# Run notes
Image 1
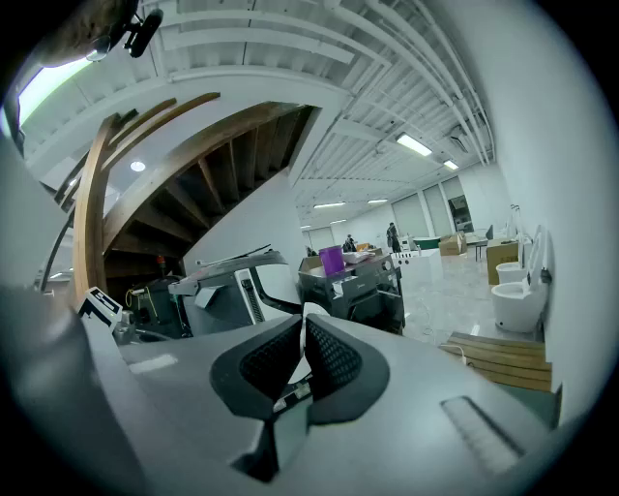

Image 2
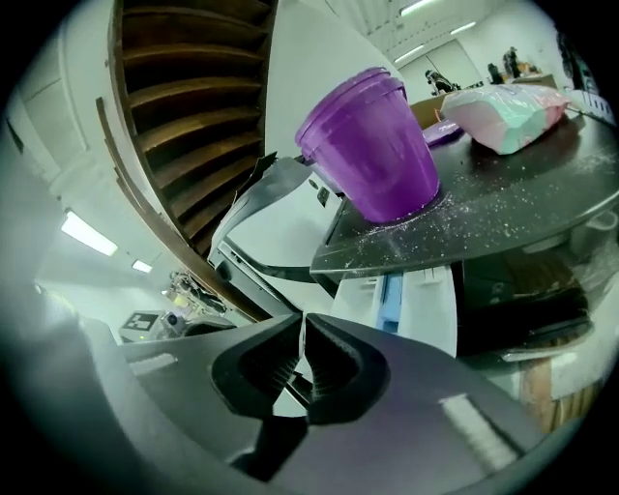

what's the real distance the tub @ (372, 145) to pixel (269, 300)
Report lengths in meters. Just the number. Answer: 0.73
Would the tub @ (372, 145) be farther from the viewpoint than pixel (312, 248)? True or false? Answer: false
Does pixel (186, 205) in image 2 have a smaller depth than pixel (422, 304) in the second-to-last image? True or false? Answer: true
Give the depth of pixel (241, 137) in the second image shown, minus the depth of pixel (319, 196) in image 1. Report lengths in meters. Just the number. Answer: -3.04
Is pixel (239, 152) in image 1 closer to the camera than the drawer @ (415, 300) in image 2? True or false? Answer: false
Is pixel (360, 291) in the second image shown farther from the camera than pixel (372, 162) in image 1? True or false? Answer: false
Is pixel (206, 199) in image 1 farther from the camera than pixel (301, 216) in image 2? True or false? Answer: true
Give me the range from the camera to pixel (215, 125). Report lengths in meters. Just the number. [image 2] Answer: 0.83
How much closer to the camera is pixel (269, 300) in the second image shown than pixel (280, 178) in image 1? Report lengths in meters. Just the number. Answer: 1.62
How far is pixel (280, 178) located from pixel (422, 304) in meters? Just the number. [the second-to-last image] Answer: 3.16
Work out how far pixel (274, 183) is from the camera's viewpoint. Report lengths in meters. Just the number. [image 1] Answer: 2.23
